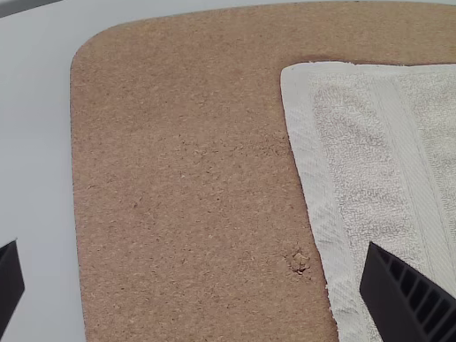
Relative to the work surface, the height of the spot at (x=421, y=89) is 0cm.
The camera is 26cm above the work surface.
